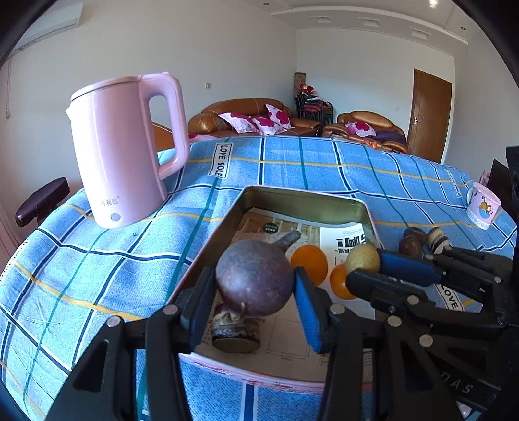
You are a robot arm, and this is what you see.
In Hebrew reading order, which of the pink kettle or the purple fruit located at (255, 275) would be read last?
the pink kettle

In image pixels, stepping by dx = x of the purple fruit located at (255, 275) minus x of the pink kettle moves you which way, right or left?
right

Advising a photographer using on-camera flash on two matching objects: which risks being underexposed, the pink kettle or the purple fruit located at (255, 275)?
the pink kettle

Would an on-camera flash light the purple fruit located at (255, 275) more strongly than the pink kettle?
yes

